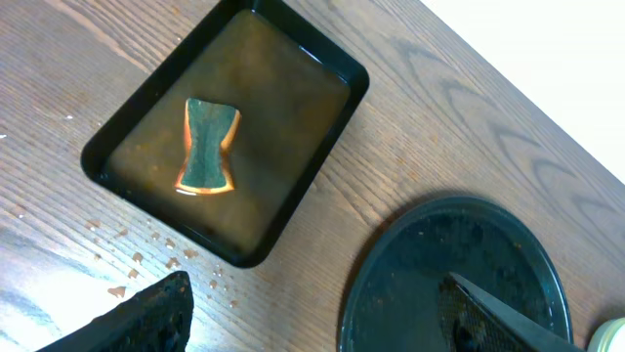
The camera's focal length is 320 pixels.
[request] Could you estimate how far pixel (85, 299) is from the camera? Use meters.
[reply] approximately 0.285 m
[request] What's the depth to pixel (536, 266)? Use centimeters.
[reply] approximately 45.7 cm
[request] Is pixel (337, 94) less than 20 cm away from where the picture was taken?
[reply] no
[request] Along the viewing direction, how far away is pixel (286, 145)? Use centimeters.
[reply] approximately 36.9 cm
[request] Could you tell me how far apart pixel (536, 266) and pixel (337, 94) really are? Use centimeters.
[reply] approximately 38.1 cm
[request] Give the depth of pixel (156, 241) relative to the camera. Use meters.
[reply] approximately 0.311 m
